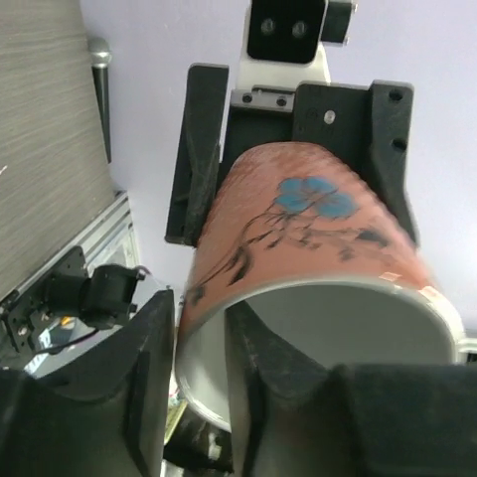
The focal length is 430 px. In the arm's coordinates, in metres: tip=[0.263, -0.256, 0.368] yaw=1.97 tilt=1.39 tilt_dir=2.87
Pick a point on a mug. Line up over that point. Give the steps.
Mug: pixel (307, 252)
Where the gripper would land: (194, 292)
Error right in the picture ≈ -0.033 m (measured in the arm's xy plane; from this camera angle, the point appears right of the landing spot)
Error up in the picture ≈ 0.015 m
Picture right, in the arm's axes = (cos(yaw), sin(yaw)) = (cos(1.97), sin(1.97)) = (-0.389, 0.921)
Picture up, in the arm's axes = (-sin(yaw), cos(yaw)) = (-0.921, -0.389)
Move = error right · picture right + error up · picture up = -0.033 · (-0.389, 0.921) + 0.015 · (-0.921, -0.389) = (-0.001, -0.036) m
Goal = tip + move = (0.263, -0.256) + (-0.001, -0.036) = (0.262, -0.292) m
Distance to move = √((-0.001)² + (-0.036)²) = 0.036 m
Lined up before moving (within 0.02 m)? 0.036 ≥ 0.02, so no
